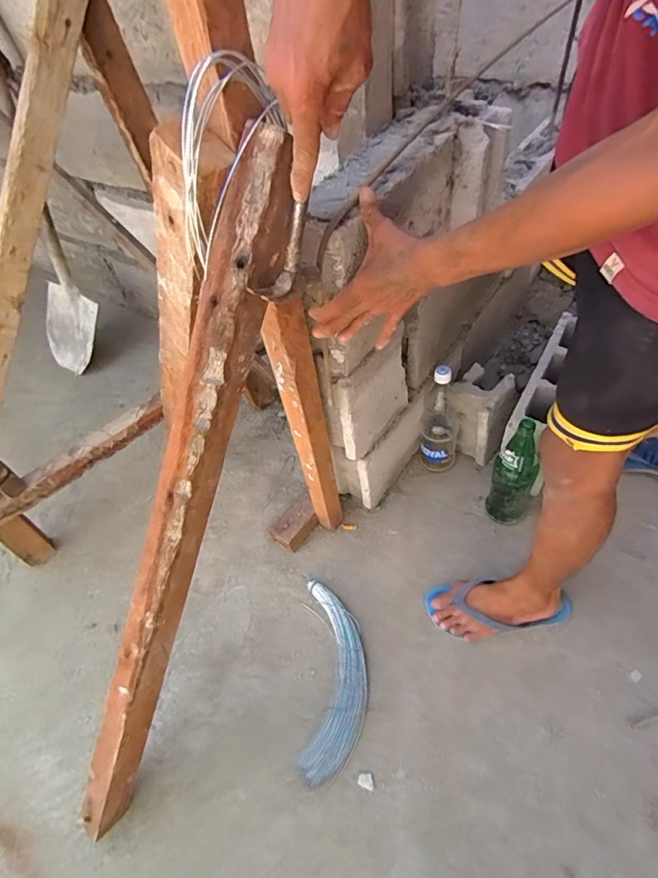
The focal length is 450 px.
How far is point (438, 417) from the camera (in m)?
0.92
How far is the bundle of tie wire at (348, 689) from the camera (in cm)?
80.2
